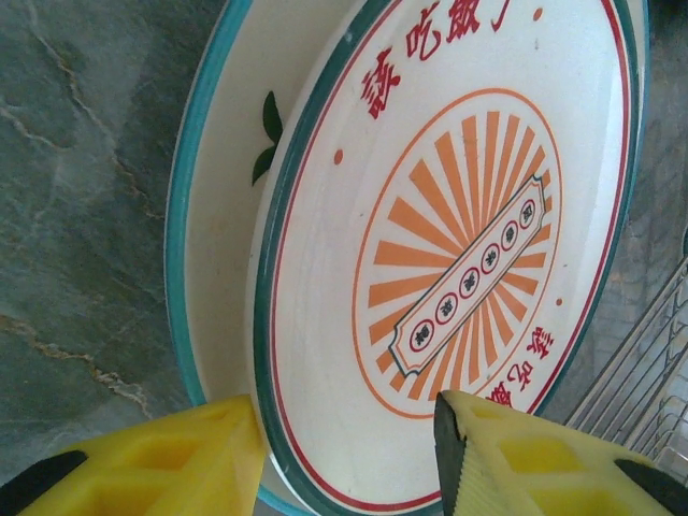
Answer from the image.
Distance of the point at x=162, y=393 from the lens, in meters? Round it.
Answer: The depth is 0.10 m.
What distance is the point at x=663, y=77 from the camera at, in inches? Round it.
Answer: Maybe 9 in.
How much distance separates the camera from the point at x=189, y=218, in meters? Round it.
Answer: The point at x=189, y=218 sits about 0.07 m away.
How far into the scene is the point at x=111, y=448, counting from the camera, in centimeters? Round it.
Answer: Roughly 7 cm from the viewpoint.
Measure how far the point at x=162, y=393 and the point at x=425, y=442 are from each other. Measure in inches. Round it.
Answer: It's about 4 in.
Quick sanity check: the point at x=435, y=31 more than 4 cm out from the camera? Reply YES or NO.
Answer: YES
